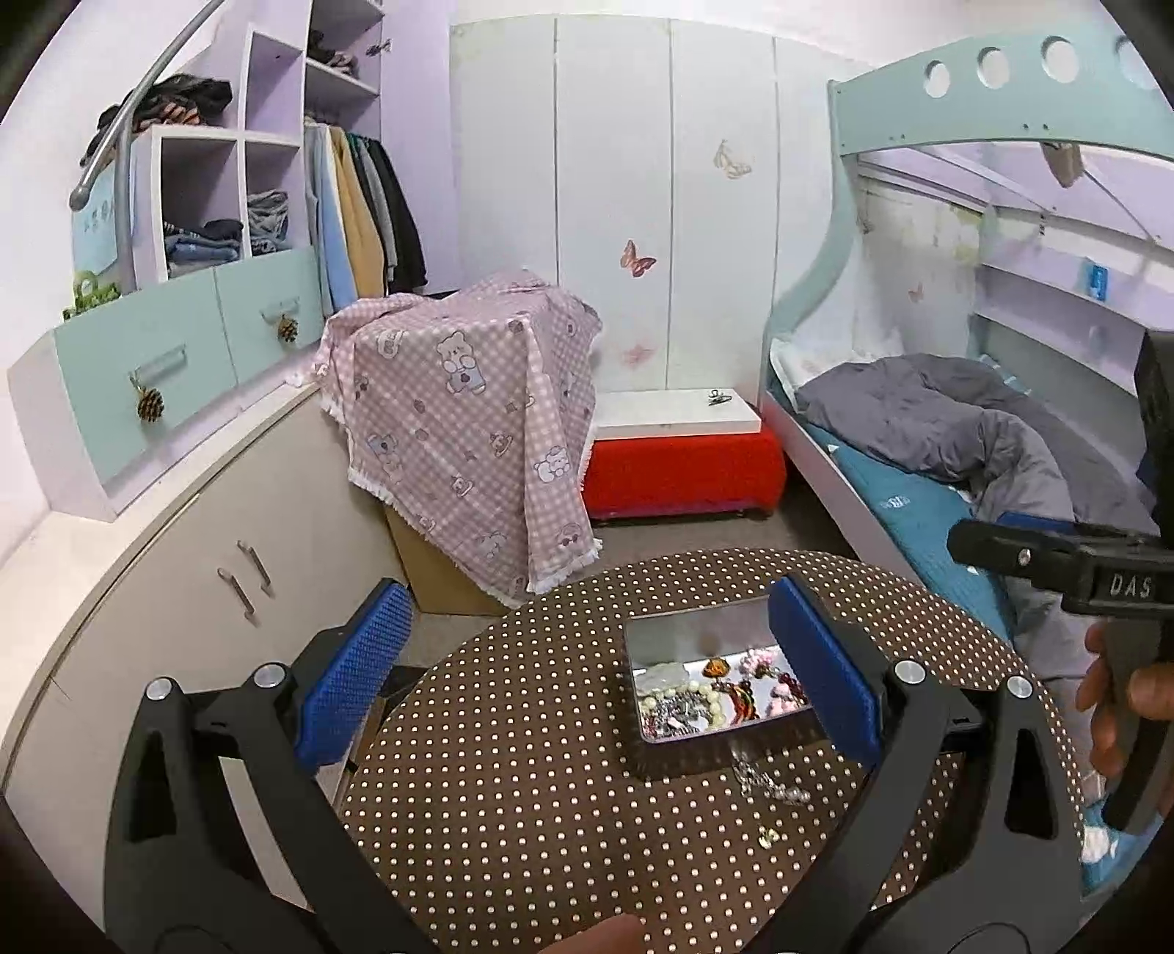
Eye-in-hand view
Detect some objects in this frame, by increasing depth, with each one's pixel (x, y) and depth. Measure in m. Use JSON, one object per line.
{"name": "silver bracelet", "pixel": [749, 776], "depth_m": 0.223}
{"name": "beaded bracelet", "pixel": [693, 708], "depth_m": 0.271}
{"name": "metal tray", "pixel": [687, 638], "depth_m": 0.291}
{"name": "brown pine cone", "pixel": [287, 328], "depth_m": 0.786}
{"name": "pink checkered cloth", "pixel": [469, 413], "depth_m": 0.918}
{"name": "white board", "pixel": [503, 78], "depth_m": 1.123}
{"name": "cardboard box", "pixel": [437, 586], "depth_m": 1.172}
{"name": "white board", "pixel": [725, 117], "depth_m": 1.196}
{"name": "white board", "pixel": [613, 147], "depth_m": 1.267}
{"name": "red storage box", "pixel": [660, 476], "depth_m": 1.449}
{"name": "white pillow", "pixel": [796, 362], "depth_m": 1.464}
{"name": "white board", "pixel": [634, 414], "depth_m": 1.488}

